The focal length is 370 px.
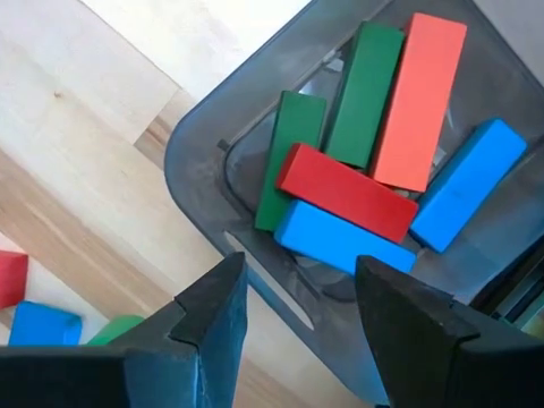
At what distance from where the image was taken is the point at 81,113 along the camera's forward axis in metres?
0.208

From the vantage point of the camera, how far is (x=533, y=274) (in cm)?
20.5

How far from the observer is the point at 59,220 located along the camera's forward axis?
212 millimetres

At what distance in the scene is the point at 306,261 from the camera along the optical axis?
0.218 meters

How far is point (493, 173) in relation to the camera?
0.646 feet

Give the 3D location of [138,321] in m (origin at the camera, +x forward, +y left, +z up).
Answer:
(0.212, 0.078, -0.068)

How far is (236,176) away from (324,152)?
0.173ft

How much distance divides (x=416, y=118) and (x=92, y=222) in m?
0.190

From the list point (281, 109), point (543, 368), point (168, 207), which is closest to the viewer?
point (543, 368)

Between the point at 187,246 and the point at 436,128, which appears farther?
the point at 187,246

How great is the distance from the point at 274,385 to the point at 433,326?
0.183 metres

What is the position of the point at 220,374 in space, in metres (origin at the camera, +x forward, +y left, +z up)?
(0.076, 0.011, -0.035)

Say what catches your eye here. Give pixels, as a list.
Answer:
- clear bin (241, 228)

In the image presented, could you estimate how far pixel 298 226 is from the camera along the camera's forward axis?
18.3 centimetres

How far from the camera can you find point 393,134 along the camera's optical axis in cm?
19.4

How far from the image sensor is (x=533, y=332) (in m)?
0.220

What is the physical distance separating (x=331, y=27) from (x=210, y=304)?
0.186 meters

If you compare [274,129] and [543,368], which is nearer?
[543,368]
